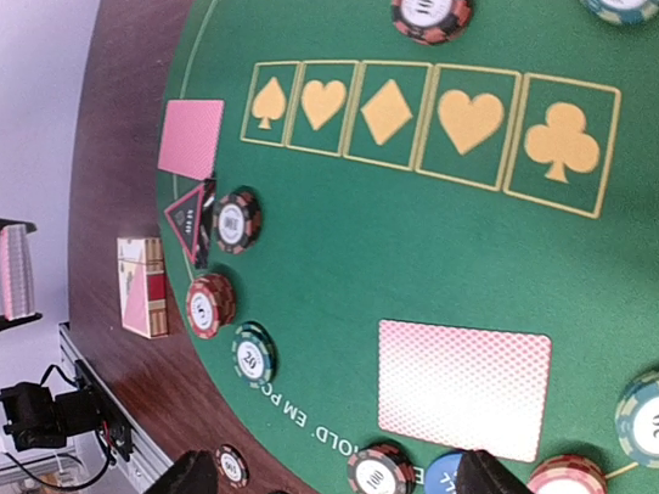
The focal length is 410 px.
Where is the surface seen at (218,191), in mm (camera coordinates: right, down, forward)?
(-82, -41, 294)

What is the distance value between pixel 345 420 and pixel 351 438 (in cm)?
1.2

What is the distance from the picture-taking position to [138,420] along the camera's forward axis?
431 mm

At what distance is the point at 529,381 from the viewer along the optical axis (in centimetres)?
16.3

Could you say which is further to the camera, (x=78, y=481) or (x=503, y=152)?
(x=78, y=481)

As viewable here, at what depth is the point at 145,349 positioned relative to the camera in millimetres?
396

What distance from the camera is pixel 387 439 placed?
211 mm

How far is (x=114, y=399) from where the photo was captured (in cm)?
47.5

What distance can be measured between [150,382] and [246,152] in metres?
0.276

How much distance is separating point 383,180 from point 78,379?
0.594 m

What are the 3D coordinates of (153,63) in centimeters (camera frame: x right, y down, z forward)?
(-17.9, -18.7, 36.7)

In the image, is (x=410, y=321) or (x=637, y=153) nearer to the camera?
(x=637, y=153)

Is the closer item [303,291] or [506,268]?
[506,268]

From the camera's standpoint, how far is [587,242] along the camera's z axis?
146 millimetres

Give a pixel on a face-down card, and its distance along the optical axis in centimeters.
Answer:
[465,387], 18.3 centimeters

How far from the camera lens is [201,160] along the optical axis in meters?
0.306

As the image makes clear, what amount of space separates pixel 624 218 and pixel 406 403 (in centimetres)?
13.9

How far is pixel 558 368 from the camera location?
0.507ft

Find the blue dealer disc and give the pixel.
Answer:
(451, 488)
